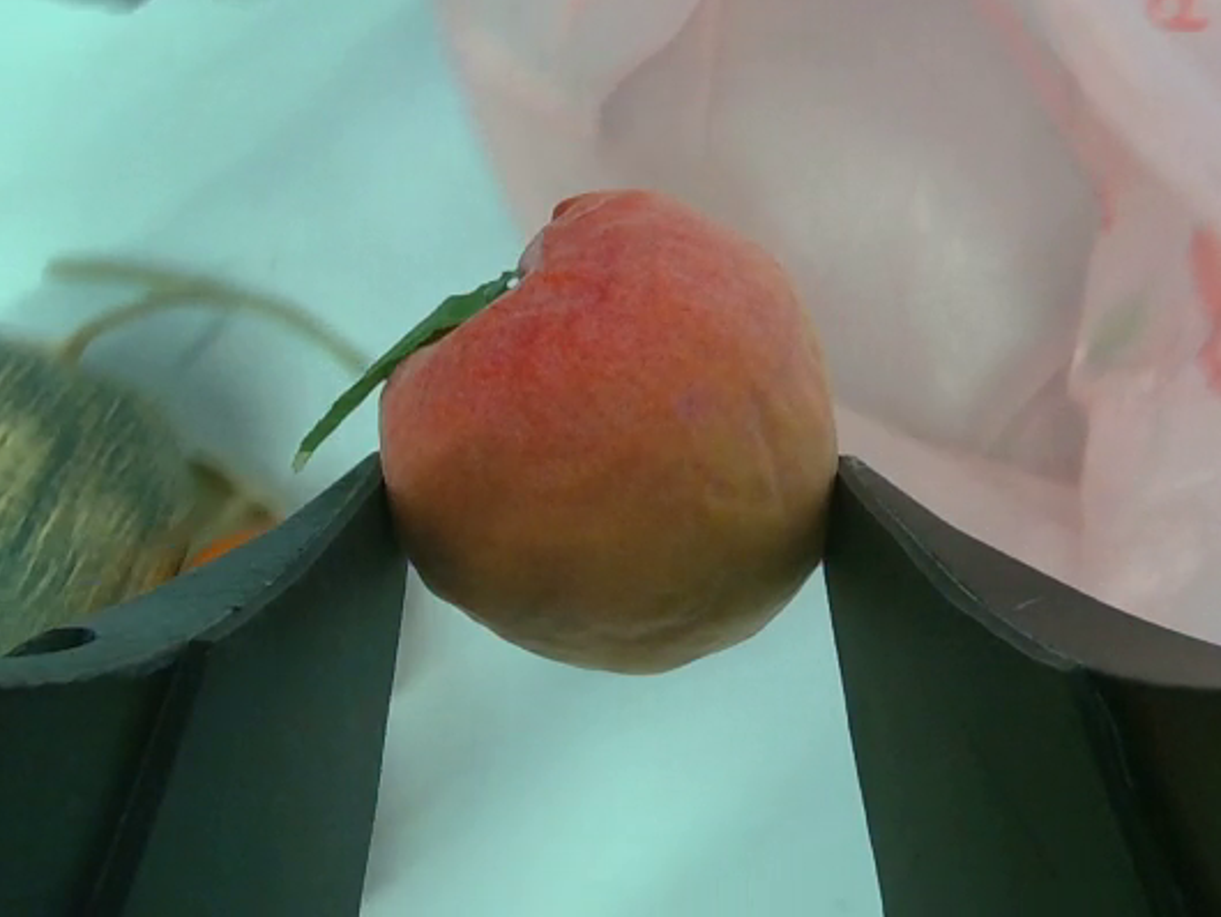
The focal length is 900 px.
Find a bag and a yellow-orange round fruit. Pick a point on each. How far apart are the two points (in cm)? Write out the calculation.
Bag: pixel (998, 93), depth ≈ 38.5 cm
Yellow-orange round fruit: pixel (609, 455), depth ≈ 11.9 cm
Difference across the image ≈ 20.8 cm
Depth difference = 38.5 - 11.9 = 26.6 cm
Total distance = √(difference across the image² + depth difference²) = √(20.8² + 26.6²) = 33.8 cm
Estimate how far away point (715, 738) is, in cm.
34.4
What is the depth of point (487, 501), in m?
0.120
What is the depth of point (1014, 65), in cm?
38.7
